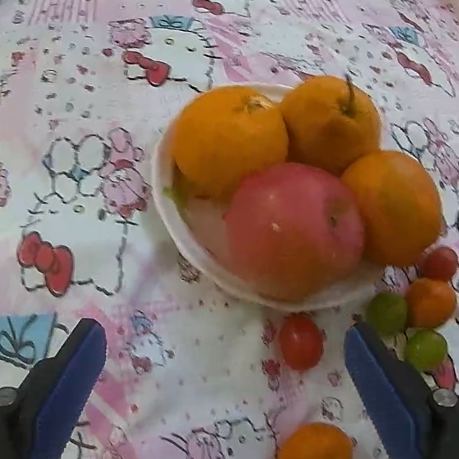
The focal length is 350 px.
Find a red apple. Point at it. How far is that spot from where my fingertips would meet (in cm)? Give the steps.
Where the fingertips would meet: pixel (223, 322), depth ≈ 13.1 cm
Red apple: pixel (292, 231), depth ≈ 17.6 cm
Ahead = object depth − fingertip depth = 17.6 − 13.1 = 4.5 cm
Right of the fingertips ≈ 3.5 cm
Down from the fingertips ≈ -3.5 cm
Total distance = √(ahead² + right² + down²) = √(4.5² + 3.5² + (-3.5)²) = 6.7 cm
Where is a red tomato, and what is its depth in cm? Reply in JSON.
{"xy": [300, 349], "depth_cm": 21.0}
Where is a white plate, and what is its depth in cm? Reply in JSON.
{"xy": [190, 242], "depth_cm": 22.6}
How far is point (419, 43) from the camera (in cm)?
40.9
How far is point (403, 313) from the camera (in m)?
0.227
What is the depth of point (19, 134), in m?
0.255
